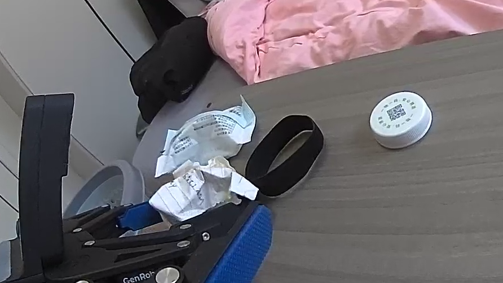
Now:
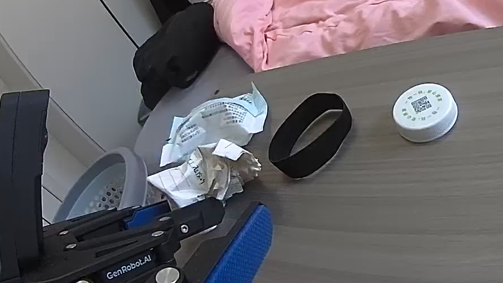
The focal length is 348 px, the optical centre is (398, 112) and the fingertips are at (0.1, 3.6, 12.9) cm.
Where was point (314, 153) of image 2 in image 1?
[290, 170]
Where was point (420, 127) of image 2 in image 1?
[395, 134]
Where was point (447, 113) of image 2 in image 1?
[420, 119]
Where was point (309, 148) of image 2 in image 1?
[285, 165]
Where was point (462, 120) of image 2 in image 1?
[436, 125]
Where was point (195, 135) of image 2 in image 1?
[188, 147]
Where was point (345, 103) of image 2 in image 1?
[316, 123]
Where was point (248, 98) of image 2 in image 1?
[238, 110]
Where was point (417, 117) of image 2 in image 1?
[392, 124]
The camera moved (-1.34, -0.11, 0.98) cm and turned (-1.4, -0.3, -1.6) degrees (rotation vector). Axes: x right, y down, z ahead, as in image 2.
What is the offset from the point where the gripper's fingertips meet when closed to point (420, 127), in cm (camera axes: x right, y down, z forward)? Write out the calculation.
Same point in image 1: (395, 134)
Lens distortion: small
Corrected for the turn = (395, 134) rotated by (1.4, 0.3, 1.6) degrees = (396, 125)
Shift in x = 396 - 420 = -24 px
Pixels from centre = 396 - 398 = -2 px
Depth = (focal length * move right - pixels from centre * move ahead) / shift = (348 * (-1.34) - (-2) * 0.98) / (-24) = (-466.32 - (-1.96)) / (-24) = -464.36 / (-24) = 19.3 cm
Right of the camera = (x - centre x) * depth / focal length = (420 - 398) * 19.3 / 348 = 1.2 cm
Down from the camera = (y - centre y) * depth / focal length = (127 - 112) * 19.3 / 348 = 0.8 cm
From the fingertips = (right, down, depth) - fingertips = (1.2, 0.8, 19.3) - (0.1, 3.6, 12.9) = (1.1, -2.8, 6.4) cm
Between the fingers? no
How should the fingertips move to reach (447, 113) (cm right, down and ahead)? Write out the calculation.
Same point in image 1: (420, 119)
Lens distortion: small
Corrected for the turn = (420, 119) rotated by (1.4, 0.3, 1.6) degrees = (422, 111)
Shift in x = 422 - 447 = -25 px
Pixels from centre = 422 - 398 = 24 px
Depth = (focal length * move right - pixels from centre * move ahead) / shift = (348 * (-1.34) - 24 * 0.98) / (-25) = (-466.32 - 23.52) / (-25) = -489.84 / (-25) = 19.6 cm
Right of the camera = (x - centre x) * depth / focal length = (447 - 398) * 19.6 / 348 = 2.8 cm
Down from the camera = (y - centre y) * depth / focal length = (113 - 112) * 19.6 / 348 = 0.1 cm
From the fingertips = (right, down, depth) - fingertips = (2.8, 0.1, 19.6) - (0.1, 3.6, 12.9) = (2.7, -3.5, 6.7) cm
Between the fingers? no
